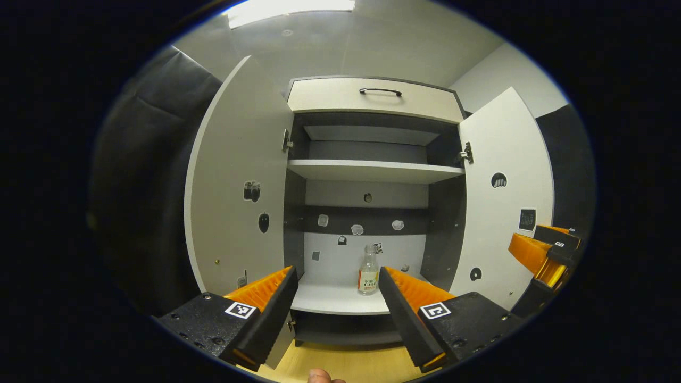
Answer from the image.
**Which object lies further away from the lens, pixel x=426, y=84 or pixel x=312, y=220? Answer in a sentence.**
The more distant is pixel x=312, y=220.

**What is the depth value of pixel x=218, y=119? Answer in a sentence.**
It's roughly 14.8 centimetres from the lens.

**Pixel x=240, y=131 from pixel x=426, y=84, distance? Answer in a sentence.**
My estimate is 55.8 centimetres.

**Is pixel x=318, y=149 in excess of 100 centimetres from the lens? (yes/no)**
no

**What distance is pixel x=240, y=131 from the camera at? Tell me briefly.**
Around 19.7 centimetres.

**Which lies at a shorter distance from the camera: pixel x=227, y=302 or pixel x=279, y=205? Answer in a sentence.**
It looks like pixel x=227, y=302 is nearer.

